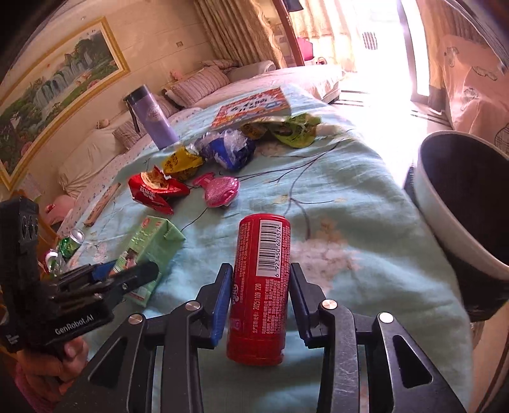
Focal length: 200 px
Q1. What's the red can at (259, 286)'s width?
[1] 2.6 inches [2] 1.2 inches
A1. [2] 1.2 inches

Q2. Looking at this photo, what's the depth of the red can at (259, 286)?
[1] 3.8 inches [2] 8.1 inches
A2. [1] 3.8 inches

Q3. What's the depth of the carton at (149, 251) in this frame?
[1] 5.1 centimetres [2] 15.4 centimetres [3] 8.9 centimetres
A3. [2] 15.4 centimetres

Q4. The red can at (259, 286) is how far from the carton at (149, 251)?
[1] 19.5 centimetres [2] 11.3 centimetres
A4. [2] 11.3 centimetres

